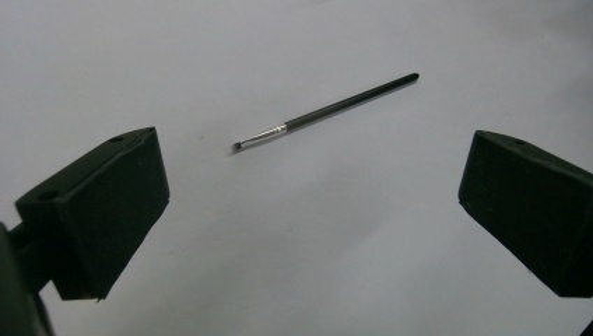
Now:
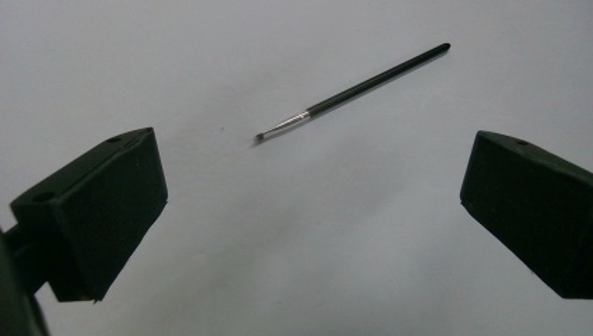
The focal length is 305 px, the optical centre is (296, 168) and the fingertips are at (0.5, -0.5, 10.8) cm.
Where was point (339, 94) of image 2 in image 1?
[316, 111]
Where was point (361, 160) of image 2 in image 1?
[335, 172]
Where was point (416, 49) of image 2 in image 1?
[387, 77]
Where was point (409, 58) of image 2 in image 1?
[381, 83]
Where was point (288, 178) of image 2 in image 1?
[263, 186]
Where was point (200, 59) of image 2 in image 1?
[186, 73]
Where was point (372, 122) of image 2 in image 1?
[347, 138]
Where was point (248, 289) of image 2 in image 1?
[217, 292]
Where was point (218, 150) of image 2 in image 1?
[196, 156]
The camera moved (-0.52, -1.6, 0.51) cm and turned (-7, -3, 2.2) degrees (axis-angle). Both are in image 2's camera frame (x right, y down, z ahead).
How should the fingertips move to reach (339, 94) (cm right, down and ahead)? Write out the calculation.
Match in image 1: (316, 111)
Lens distortion: small
Without the rotation = (316, 111) rotated by (7, 3, -2.2) degrees = (330, 70)
Disparity in y = 70 - 94 = -24 px
Pixels from centre = 70 - 168 = -98 px
Depth = (focal length * move down - pixels from centre * move ahead) / disparity = (305 * (-1.6) - (-98) * 0.51) / (-24) = (-488 - (-49.98)) / (-24) = -438.02 / (-24) = 18.3 cm
Right of the camera = (x - centre x) * depth / focal length = (339 - 296) * 18.3 / 305 = 2.6 cm
Down from the camera = (y - centre y) * depth / focal length = (94 - 168) * 18.3 / 305 = -4.4 cm
Offset = (right, down, depth) - fingertips = (2.6, -4.4, 18.3) - (0.5, -0.5, 10.8) = (2.1, -3.9, 7.5) cm
Would the fingertips close on that exact spot? no
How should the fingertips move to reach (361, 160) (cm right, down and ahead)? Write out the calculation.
Match in image 1: (335, 172)
Lens distortion: small
Without the rotation = (335, 172) rotated by (7, 3, -2.2) degrees = (351, 133)
Disparity in y = 133 - 160 = -27 px
Pixels from centre = 133 - 168 = -35 px
Depth = (focal length * move down - pixels from centre * move ahead) / disparity = (305 * (-1.6) - (-35) * 0.51) / (-27) = (-488 - (-17.85)) / (-27) = -470.15 / (-27) = 17.4 cm
Right of the camera = (x - centre x) * depth / focal length = (361 - 296) * 17.4 / 305 = 3.7 cm
Down from the camera = (y - centre y) * depth / focal length = (160 - 168) * 17.4 / 305 = -0.5 cm
Offset = (right, down, depth) - fingertips = (3.7, -0.5, 17.4) - (0.5, -0.5, 10.8) = (3.2, 0.0, 6.6) cm
Would the fingertips close on that exact spot? no
